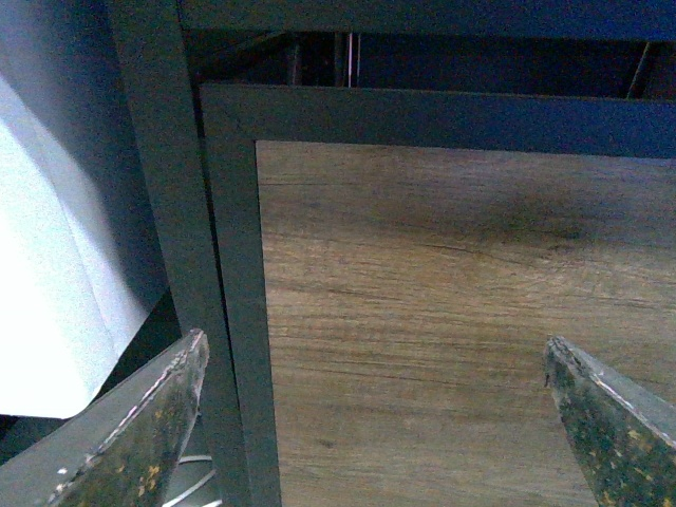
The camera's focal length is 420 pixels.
Could you estimate how much farther the spot at (250, 372) is from the camera than the spot at (263, 265) in centimetres? Tell me briefly.
Answer:
Around 5cm deeper.
For this image, determine the depth of the wood-grain panel at (455, 316). I need it in centimetres. Tell me briefly.
Answer:
Close to 27cm.
What distance separates the spot at (279, 394) from the camera in centimetres? Answer in a sentence.
Answer:
I'd estimate 32cm.
Tell me the distance between the camera and the spot at (413, 311). I need it in centimetres. Tell me briefly.
Answer:
Around 27cm.
Checking: how far is the wood-grain panel at (455, 316) from the spot at (588, 171) in centimetres? Tell me briefly.
Answer:
Looks like 11cm.
Measure how far the spot at (279, 394) and the spot at (312, 421) are from each other. I need it in centimetres. Tell me briefly.
Answer:
Around 4cm, point to point.
The spot at (413, 311) to the spot at (250, 372), how far in centimetres? Tell me briefly.
Answer:
Straight line: 13cm.
How far does the spot at (312, 421) lie from the point of view of this shot in centimetres? Answer in a sentence.
Answer:
It's 34cm away.
